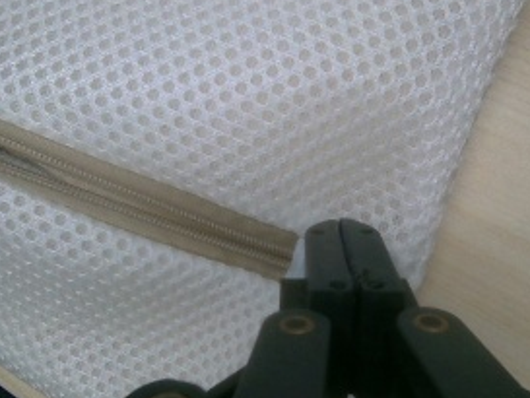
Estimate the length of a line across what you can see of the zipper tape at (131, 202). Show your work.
Physical size ≈ 1.6 cm
Edge pixels: (71, 207), (92, 157)
Size in the image = √((92 - 71)² + (207 - 157)²) = 54 px
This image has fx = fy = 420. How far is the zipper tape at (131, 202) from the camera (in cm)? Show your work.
Depth = focal length · physical size / size in the image = 420 · 1.6 / 54 = 12.4 cm
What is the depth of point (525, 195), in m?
0.105
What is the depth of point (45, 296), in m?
0.127
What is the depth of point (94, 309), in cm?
12.5
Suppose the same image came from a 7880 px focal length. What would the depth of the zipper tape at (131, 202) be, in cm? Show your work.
Depth = focal length · physical size / size in the image = 7880 · 1.6 / 54 = 233.5 cm
